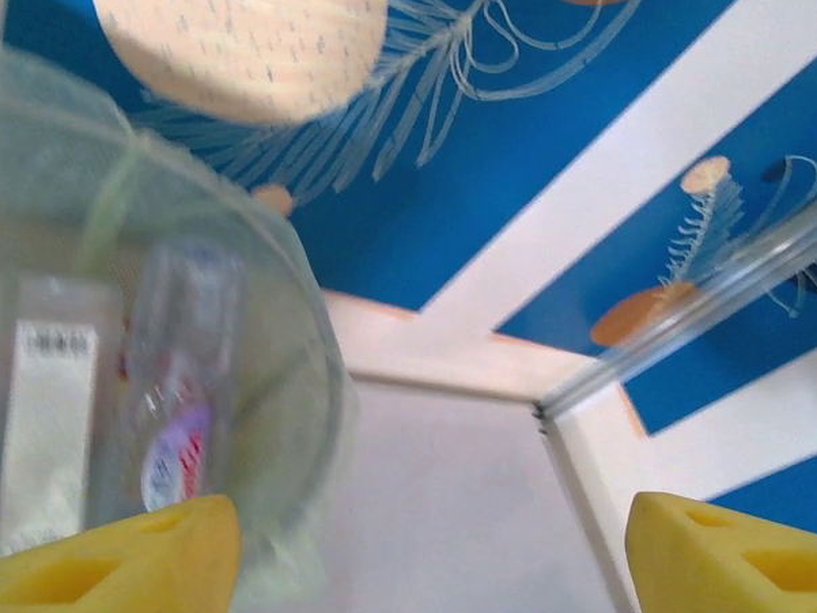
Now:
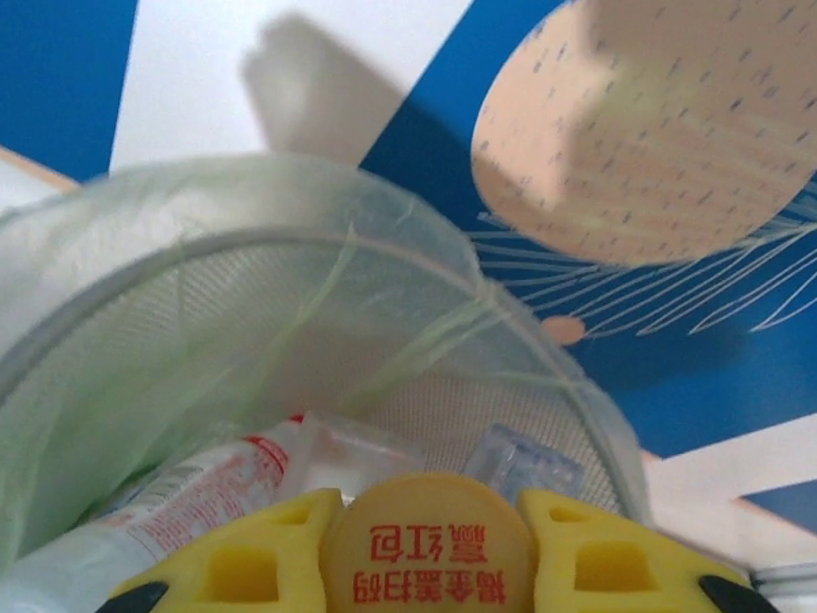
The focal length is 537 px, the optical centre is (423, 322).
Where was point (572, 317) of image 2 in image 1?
[276, 186]
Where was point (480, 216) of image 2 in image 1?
[144, 96]
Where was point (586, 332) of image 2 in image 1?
[292, 197]
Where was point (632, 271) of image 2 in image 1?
[299, 126]
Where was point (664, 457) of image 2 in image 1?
[418, 310]
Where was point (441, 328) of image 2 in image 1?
[113, 183]
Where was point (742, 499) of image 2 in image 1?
[498, 334]
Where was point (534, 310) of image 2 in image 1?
[242, 186]
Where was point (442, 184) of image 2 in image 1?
[92, 67]
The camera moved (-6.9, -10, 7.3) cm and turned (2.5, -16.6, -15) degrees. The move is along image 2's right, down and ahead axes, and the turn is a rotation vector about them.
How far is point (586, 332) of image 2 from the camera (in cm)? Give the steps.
Same point in image 1: (292, 197)
Lens distortion: small
Without the rotation = (292, 197) rotated by (-2.5, 16.6, 15) degrees = (481, 215)
Disparity in y = 215 − 332 = -117 px
Pixels from centre = 215 − 322 = -107 px
Depth = (focal length × move down − pixels from centre × move ahead) / disparity = (537 × (-10) − (-107) × 7.3) / (-117) = (-5370 − (-781.1)) / (-117) = -4588.9 / (-117) = 39.2 cm
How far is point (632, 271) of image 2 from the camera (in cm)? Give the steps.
Same point in image 1: (299, 126)
Lens distortion: small
Without the rotation = (299, 126) rotated by (-2.5, 16.6, 15) degrees = (506, 149)
Disparity in x = 506 − 632 = -126 px
Pixels from centre = 506 − 423 = 83 px
Depth = (focal length × move right − pixels from centre × move ahead) / disparity = (537 × (-6.9) − 83 × 7.3) / (-126) = (-3705.3 − 605.9) / (-126) = -4311.2 / (-126) = 34.2 cm
